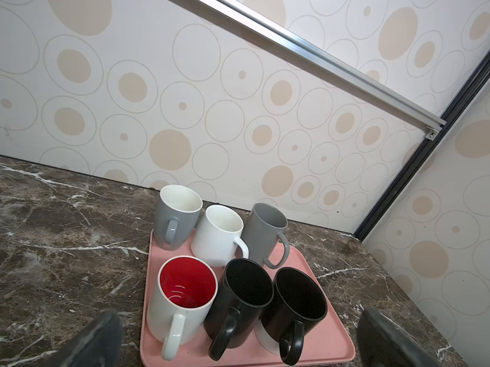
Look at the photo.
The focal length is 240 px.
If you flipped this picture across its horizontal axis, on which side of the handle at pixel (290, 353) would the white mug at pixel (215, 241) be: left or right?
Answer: left
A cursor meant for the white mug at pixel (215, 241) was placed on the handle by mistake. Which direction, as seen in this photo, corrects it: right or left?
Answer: left
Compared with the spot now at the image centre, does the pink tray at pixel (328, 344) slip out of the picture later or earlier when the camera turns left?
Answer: earlier
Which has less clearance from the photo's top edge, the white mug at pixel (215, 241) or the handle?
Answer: the white mug
